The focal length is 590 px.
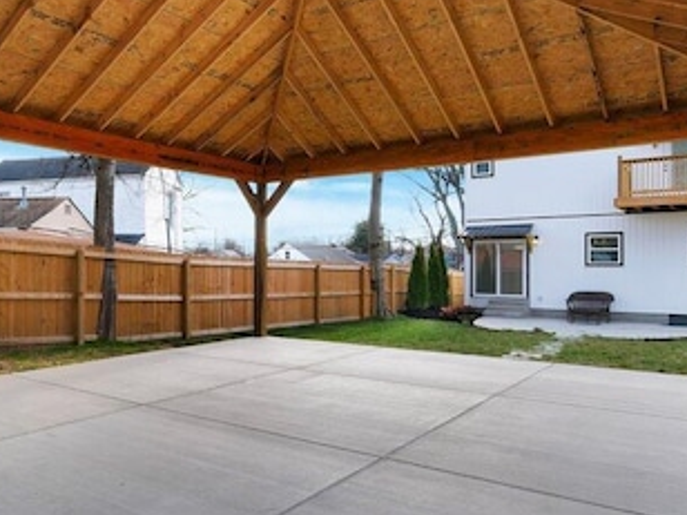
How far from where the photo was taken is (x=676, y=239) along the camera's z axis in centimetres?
1499

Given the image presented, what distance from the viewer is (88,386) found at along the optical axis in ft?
17.4

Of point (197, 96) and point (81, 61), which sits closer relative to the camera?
point (81, 61)

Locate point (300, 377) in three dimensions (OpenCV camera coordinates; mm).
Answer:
(-510, 1282, 6194)

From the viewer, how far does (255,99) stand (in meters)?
7.52

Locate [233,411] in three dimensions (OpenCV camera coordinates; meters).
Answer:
(-0.93, 1.25, 4.65)

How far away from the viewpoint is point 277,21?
612cm

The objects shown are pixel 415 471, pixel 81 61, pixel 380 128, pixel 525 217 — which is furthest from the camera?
pixel 525 217

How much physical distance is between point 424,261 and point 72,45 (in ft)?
41.4

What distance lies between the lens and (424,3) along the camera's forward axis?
18.6 ft

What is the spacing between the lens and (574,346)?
1042 centimetres

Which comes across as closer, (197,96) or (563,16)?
(563,16)

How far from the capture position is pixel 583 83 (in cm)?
658

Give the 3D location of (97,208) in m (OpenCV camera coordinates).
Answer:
(-4.45, -0.87, 9.93)

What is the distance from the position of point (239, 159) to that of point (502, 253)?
10.0 meters

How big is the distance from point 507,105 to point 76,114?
4.96 m

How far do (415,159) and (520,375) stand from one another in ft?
10.4

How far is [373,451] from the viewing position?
12.5 ft

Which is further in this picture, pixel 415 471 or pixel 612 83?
pixel 612 83

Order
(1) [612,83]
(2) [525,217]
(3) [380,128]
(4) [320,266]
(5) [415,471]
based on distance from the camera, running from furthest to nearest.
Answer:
(2) [525,217]
(4) [320,266]
(3) [380,128]
(1) [612,83]
(5) [415,471]

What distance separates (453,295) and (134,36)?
1529 cm

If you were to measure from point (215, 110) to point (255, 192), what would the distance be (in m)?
2.22

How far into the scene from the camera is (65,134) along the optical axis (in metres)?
6.33
